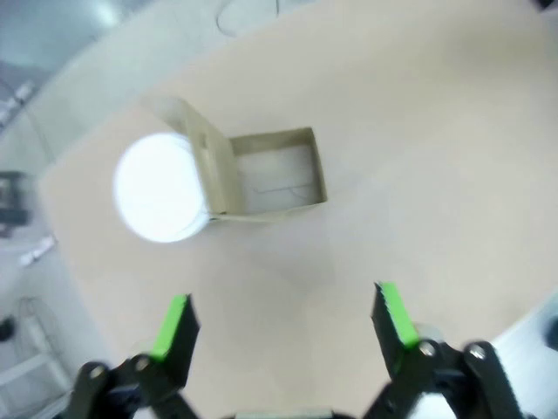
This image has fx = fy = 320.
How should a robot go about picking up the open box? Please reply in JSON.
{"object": "open cardboard box", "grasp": "pinch one side wall from above", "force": "light", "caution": "avoid crushing the thin walls or bumping the round white object beside it"}

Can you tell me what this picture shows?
A robot gripper with bright green strips on its fingers is over a pale tabletop, where an open cardboard box sits next to a round white object.

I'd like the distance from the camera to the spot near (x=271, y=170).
16.4 in.

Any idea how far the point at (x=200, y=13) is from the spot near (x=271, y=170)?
54.5 in.

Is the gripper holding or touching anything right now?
No, the gripper's fingers are open and nothing is between them.

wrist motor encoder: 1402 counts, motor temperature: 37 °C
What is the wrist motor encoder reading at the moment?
The wrist motor encoder reads 1402 counts.

